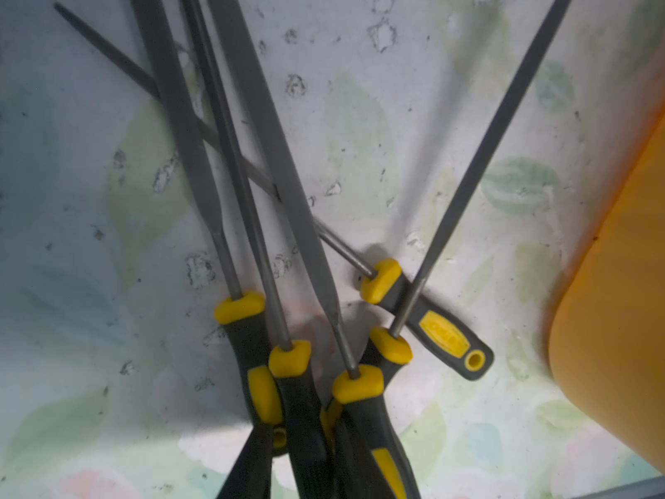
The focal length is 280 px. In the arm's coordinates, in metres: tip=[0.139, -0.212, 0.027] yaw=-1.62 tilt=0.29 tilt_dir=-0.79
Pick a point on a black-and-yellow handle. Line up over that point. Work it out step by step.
Black-and-yellow handle: at (310, 458)
Where the gripper would land: (305, 420)
Offset right in the image ≈ -0.001 m
Offset up in the image ≈ -0.004 m
Image right, in the arm's axes = (cos(yaw), sin(yaw)) = (cos(-1.62), sin(-1.62)) = (-0.049, -0.999)
Image up, in the arm's axes = (-sin(yaw), cos(yaw)) = (0.999, -0.049)
Move = offset right × image right + offset up × image up = -0.001 × (-0.049, -0.999) + (-0.004) × (0.999, -0.049) = (-0.004, 0.001) m
Target = tip + move = (0.139, -0.212) + (-0.004, 0.001) = (0.135, -0.211) m
Length of the move = √((-0.004)² + 0.001²) = 0.004 m
Lined up before the move (within 0.02 m)? 0.004 < 0.02, so yes
